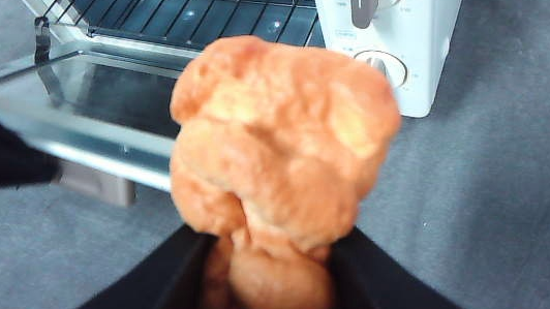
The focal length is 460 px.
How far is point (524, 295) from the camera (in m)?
0.285
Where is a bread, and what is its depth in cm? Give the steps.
Location: (288, 126)
Endpoints: (224, 308), (305, 48)
Size in pixels = √((305 − 224)² + (308 − 48)²) = 272 px
True size ≈ 5.9 cm
Distance from the camera = focal length × true size ÷ size in pixels = 460 × 5.9 ÷ 272 = 10.0 cm
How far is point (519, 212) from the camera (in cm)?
31.3
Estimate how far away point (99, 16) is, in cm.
47.9
